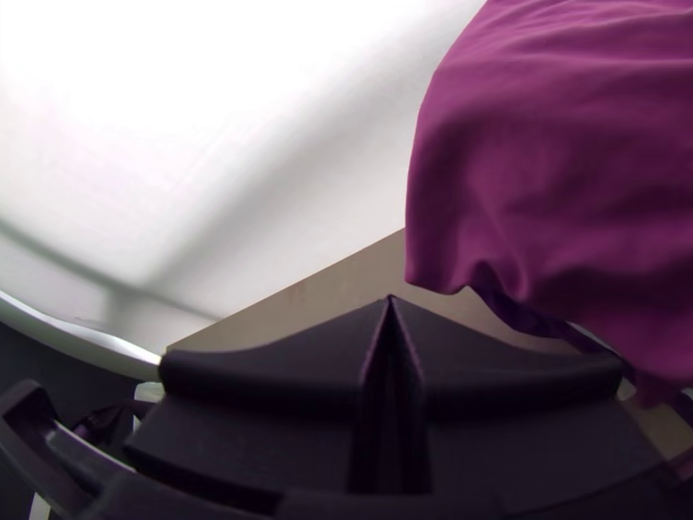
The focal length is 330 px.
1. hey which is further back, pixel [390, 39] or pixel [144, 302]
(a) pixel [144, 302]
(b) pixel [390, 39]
a
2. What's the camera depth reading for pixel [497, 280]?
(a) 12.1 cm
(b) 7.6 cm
a
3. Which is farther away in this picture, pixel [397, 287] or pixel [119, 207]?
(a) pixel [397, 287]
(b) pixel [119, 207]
b
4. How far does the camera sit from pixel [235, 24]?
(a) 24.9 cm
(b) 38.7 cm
a
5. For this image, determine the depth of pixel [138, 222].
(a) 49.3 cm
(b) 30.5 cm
a
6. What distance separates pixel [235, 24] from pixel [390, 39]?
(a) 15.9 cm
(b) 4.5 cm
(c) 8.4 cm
a
